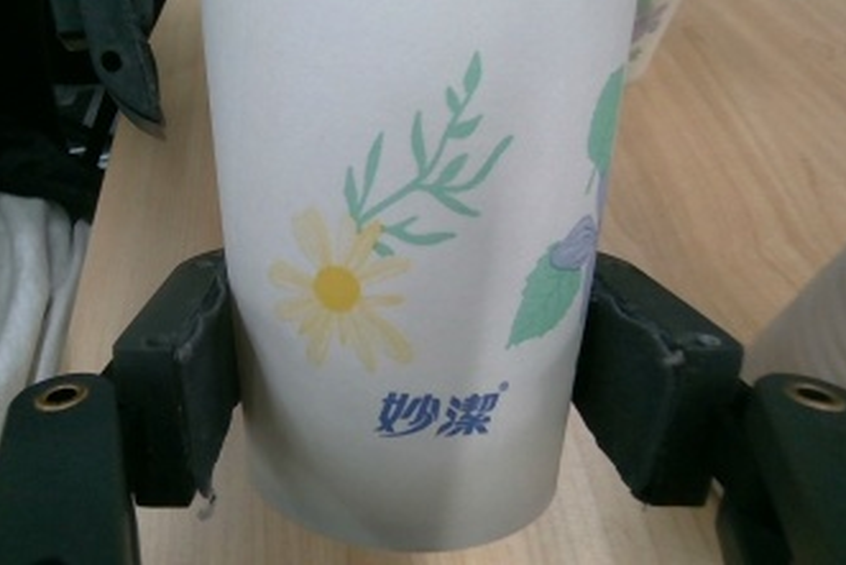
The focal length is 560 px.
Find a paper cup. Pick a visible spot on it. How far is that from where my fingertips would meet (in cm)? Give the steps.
Where the fingertips would meet: at (397, 300), depth ~ 11.2 cm
Paper cup: at (417, 67), depth ~ 5.9 cm
Forward = object depth - fingertip depth = 5.9 - 11.2 = -5.3 cm
Right of the fingertips ~ -0.2 cm
Down from the fingertips ~ -2.9 cm
Distance = sqrt(forward**2 + right**2 + down**2) = sqrt((-5.3)**2 + (-0.2)**2 + (-2.9)**2) = 6.0 cm
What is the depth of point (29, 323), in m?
0.236
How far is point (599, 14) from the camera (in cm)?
6.2
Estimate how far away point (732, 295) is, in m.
0.224
